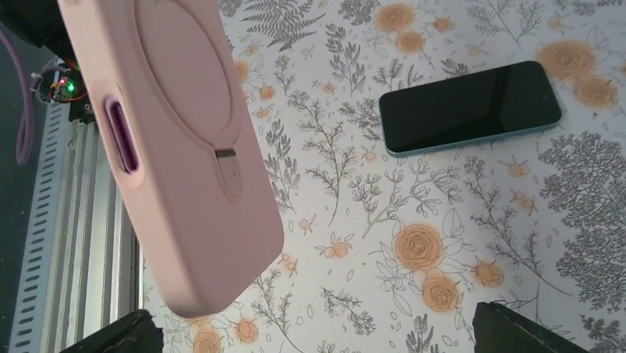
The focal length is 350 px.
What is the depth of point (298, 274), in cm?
31.2
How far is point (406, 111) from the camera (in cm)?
33.3
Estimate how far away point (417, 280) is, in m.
0.284
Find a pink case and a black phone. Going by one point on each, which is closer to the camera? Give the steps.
Pink case: pixel (151, 47), depth: about 9.3 cm
Black phone: pixel (495, 103), depth: about 31.1 cm
Depths: 9.3 < 31.1
Closer to the camera: pink case
